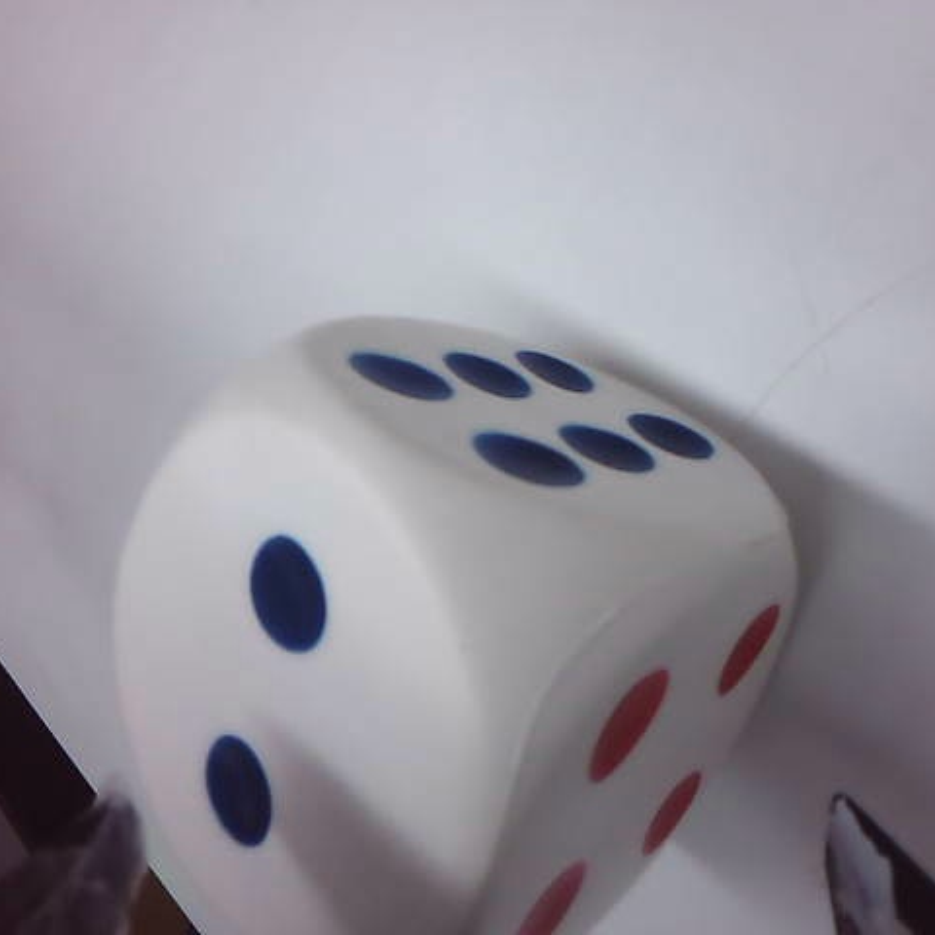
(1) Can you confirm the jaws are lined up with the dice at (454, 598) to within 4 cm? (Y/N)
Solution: Y.
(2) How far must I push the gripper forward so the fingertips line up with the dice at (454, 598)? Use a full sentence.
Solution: Along the gripper's pointing direction, the dice at (454, 598) lies ahead of the fingertips by 1.5 cm.
